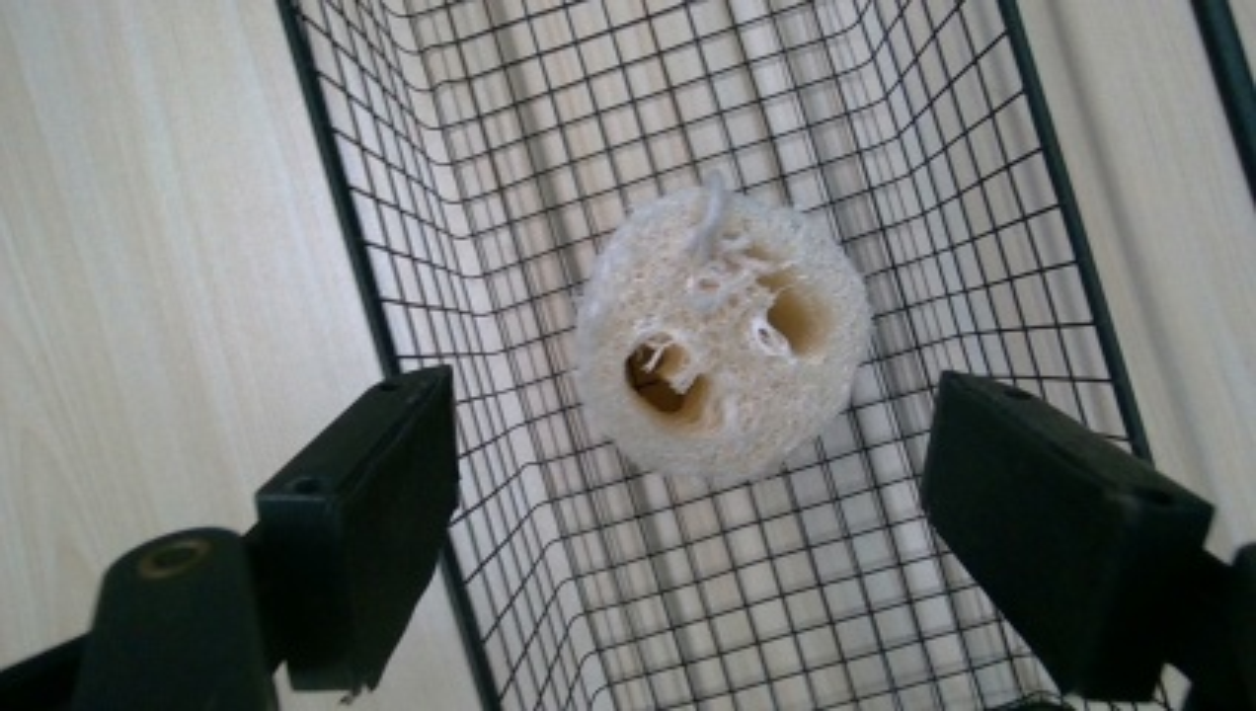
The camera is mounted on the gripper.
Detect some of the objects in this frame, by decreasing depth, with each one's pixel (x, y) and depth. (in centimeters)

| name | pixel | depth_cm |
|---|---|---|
| black wire basket | [478, 158] | 21.7 |
| beige loofah sponge | [721, 333] | 13.3 |

